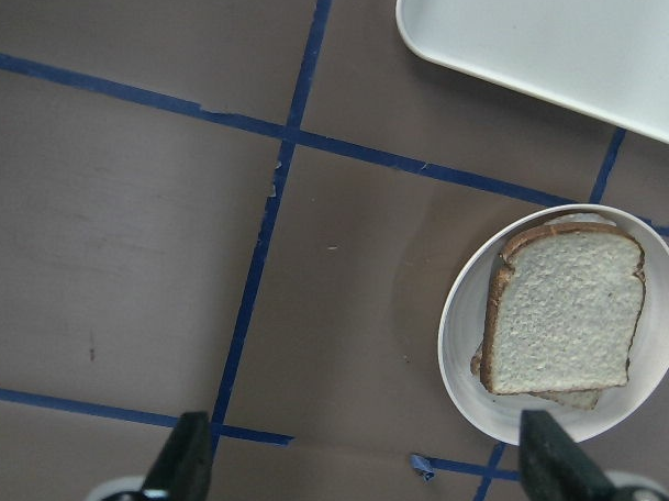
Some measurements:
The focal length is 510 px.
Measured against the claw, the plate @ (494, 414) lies right.
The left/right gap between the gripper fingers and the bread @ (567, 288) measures 163 millimetres right.
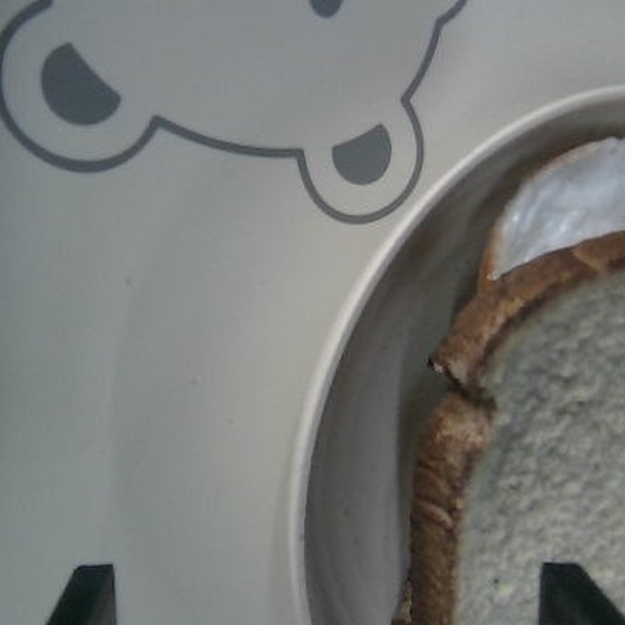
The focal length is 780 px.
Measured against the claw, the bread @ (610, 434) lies right.
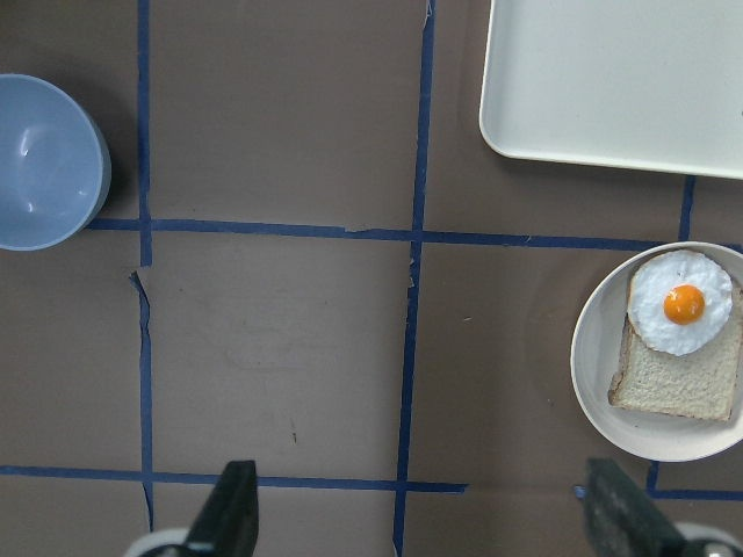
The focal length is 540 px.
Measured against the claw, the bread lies right.
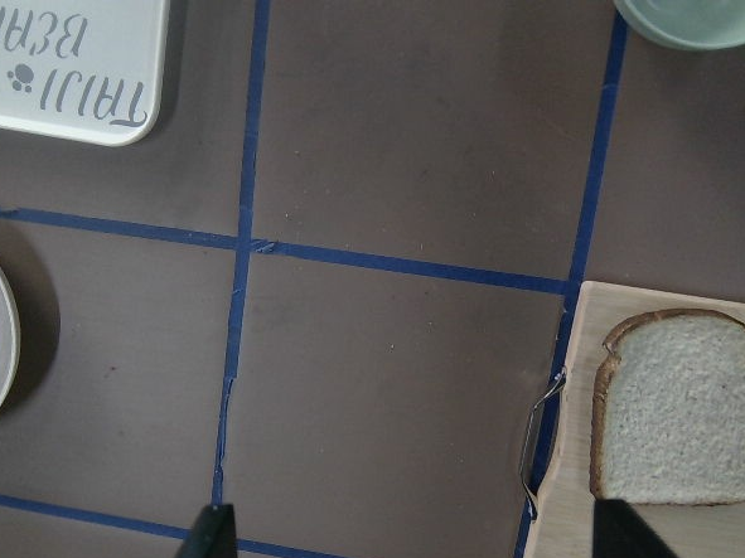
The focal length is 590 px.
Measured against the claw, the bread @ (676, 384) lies right.
